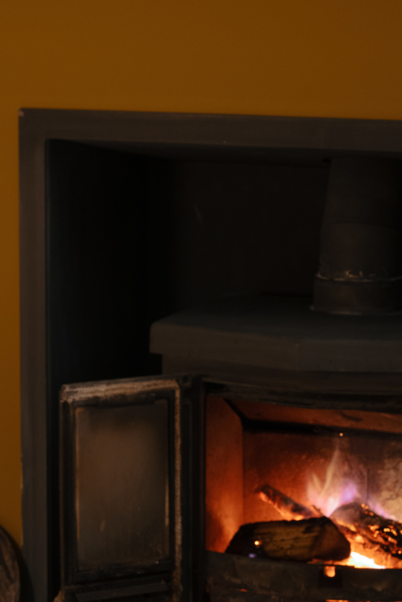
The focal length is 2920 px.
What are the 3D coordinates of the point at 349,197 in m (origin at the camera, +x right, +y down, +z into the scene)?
(0.30, -0.21, 5.82)

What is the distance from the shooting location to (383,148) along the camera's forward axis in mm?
5413

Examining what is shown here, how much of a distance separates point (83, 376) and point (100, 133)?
2.20 ft

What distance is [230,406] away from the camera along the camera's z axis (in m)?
6.09

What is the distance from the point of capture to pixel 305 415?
6.00 meters

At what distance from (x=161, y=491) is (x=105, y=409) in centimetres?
25

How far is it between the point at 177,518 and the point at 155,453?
0.51 feet

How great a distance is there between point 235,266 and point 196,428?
73 centimetres

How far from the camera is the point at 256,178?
21.5 ft

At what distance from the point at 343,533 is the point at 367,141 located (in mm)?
964

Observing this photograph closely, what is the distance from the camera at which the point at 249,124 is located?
556 centimetres

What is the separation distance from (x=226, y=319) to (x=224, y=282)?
2.44 feet

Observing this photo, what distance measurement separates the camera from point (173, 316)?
599cm

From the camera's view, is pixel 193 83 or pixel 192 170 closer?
pixel 193 83

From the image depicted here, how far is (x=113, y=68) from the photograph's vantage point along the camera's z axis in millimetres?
5737

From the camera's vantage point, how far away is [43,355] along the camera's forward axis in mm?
5930

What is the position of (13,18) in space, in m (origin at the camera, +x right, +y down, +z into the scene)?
(-0.37, -0.57, 5.84)

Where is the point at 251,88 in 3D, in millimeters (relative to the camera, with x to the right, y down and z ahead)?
(96, -405, 5560)

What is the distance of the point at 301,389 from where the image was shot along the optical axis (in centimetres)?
572

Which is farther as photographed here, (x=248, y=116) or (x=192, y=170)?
(x=192, y=170)
